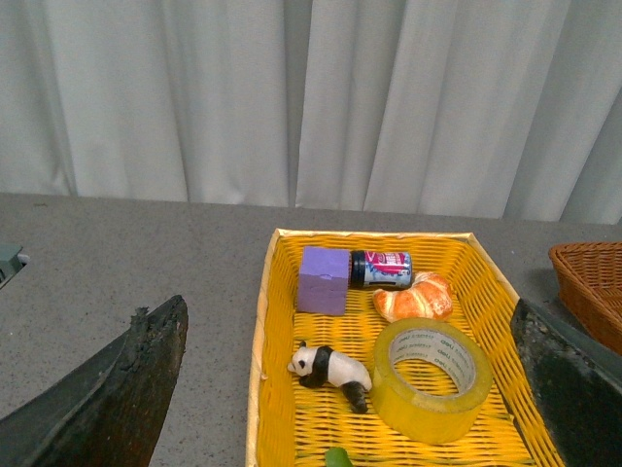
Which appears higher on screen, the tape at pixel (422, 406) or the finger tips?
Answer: the finger tips
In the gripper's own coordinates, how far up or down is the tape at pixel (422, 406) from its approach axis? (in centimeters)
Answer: down 21.9
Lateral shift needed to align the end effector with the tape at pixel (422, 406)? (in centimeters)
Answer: right 8.5
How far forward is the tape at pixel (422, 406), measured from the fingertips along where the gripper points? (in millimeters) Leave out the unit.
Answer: 134
